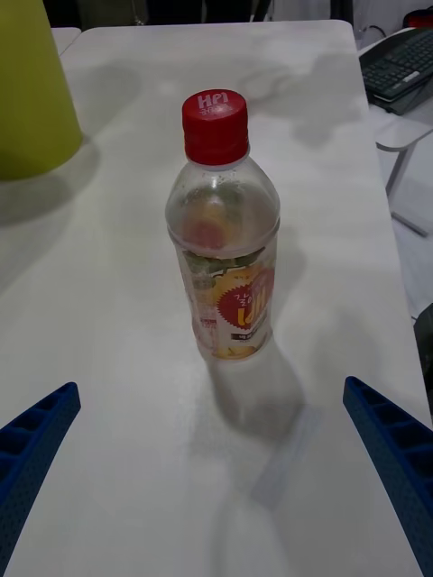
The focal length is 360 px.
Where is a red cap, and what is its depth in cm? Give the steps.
Pixel: (212, 127)
Edge pixels: (213, 89), (217, 165)
Span in the image = sqrt((217 - 213)**2 + (165 - 89)**2) = 76 px
Physical span ~ 3.5 cm
Depth = focal length * physical span / span in the image = 360 * 3.5 / 76 = 16.6 cm
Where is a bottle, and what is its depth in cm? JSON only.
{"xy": [223, 221], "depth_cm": 18.6}
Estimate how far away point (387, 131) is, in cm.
81.4
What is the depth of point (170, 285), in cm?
36.2
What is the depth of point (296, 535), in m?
0.23
